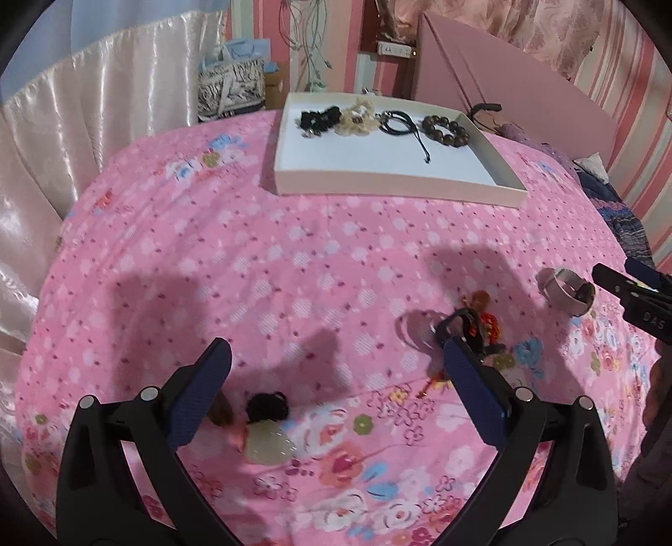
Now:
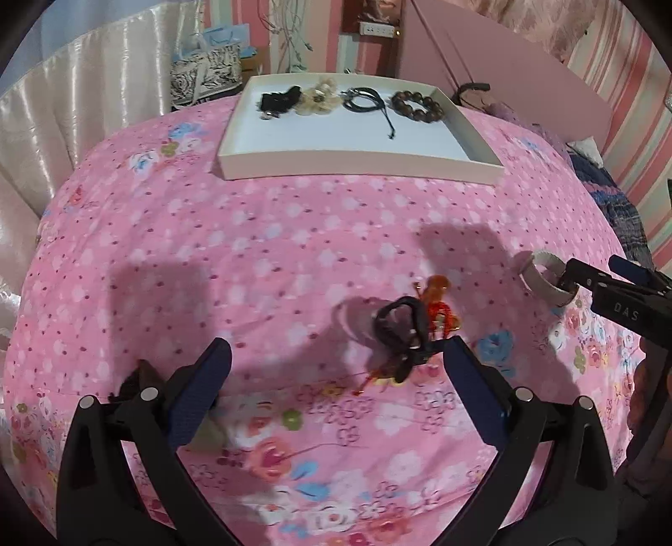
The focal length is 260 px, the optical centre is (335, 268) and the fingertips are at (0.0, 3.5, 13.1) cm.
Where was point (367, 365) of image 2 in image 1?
[428, 371]
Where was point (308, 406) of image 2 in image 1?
[377, 411]
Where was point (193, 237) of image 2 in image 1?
[249, 249]
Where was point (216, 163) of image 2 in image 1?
[266, 177]
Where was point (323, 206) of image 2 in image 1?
[376, 225]
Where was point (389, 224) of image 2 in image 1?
[435, 244]
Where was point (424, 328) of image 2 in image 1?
[479, 336]
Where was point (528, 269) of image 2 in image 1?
[550, 284]
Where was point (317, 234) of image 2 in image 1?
[374, 252]
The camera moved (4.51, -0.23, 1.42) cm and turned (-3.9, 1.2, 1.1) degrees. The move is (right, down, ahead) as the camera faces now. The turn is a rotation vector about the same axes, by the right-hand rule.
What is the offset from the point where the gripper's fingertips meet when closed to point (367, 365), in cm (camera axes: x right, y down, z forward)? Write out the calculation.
Match in image 1: (428, 371)
Lens distortion: too large to triangulate
Depth by eye ≈ 16.6 cm
Right of the camera ≈ 2.2 cm
Down from the camera ≈ 6.6 cm
From the fingertips = (right, down, depth) - fingertips = (2.2, 6.6, 16.6) - (0.0, 3.5, 13.1) = (2.2, 3.1, 3.5) cm
Between the fingers? no
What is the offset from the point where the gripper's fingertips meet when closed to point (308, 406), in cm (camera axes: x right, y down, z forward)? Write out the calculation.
Match in image 1: (377, 411)
Lens distortion: too large to triangulate
Depth by eye ≈ 15.0 cm
Right of the camera ≈ -1.8 cm
Down from the camera ≈ 8.9 cm
From the fingertips = (right, down, depth) - fingertips = (-1.8, 8.9, 15.0) - (0.0, 3.5, 13.1) = (-1.8, 5.4, 1.9) cm
Between the fingers? no
